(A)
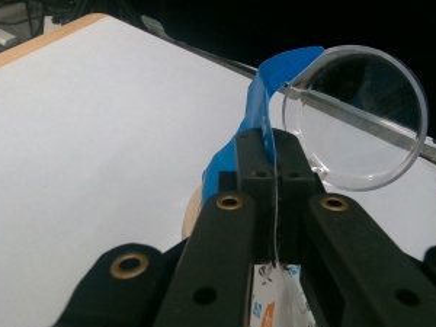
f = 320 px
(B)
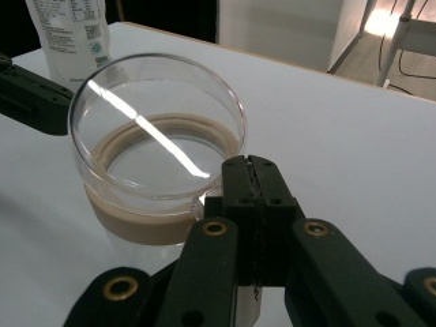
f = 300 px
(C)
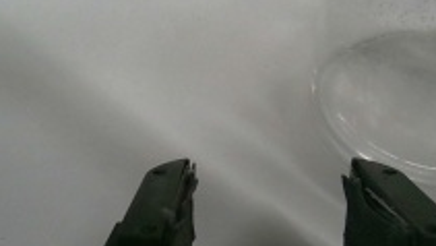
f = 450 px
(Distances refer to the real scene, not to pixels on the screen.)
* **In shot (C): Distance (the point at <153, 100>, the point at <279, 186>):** 5.7 centimetres.
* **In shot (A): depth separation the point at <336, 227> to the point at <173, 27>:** 136.9 centimetres.
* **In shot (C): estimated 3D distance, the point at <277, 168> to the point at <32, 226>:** 7.6 centimetres.
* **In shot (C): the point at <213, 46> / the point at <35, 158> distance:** 7.8 centimetres.
